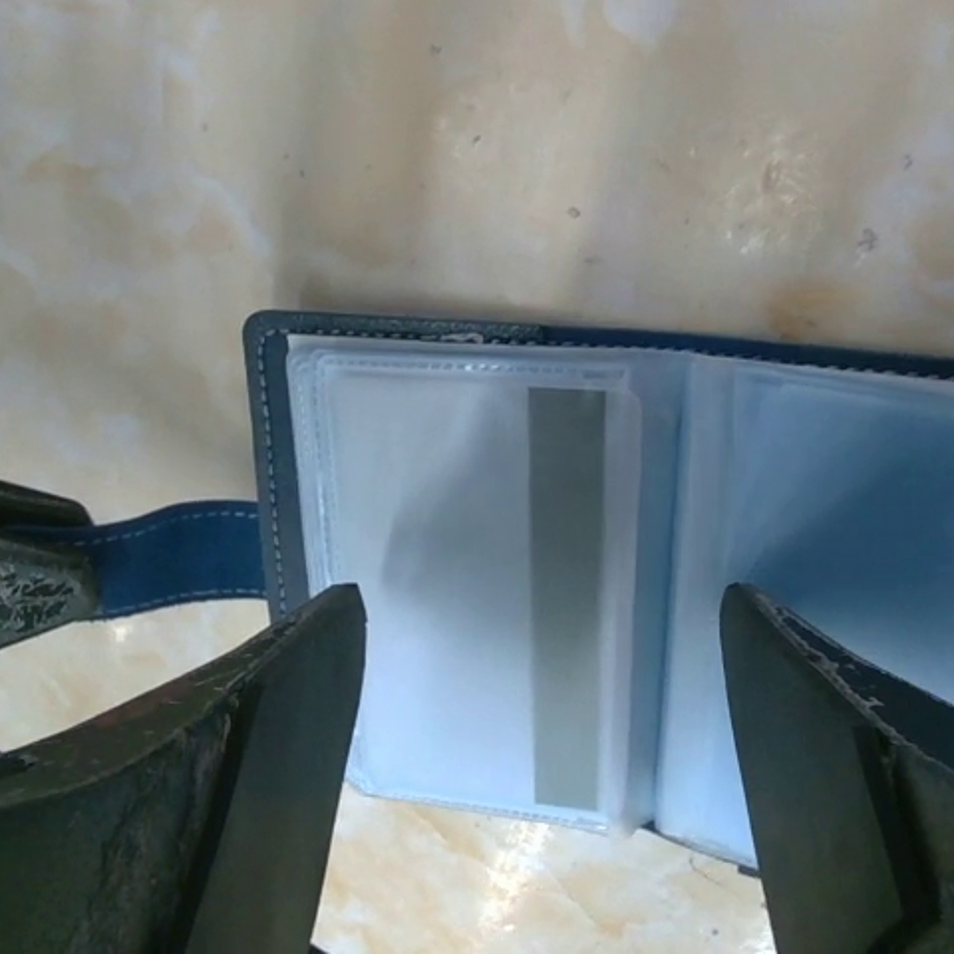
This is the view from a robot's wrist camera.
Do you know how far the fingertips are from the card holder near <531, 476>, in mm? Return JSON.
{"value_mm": 22}
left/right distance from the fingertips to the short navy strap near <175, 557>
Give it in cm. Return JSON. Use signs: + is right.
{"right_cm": -7}
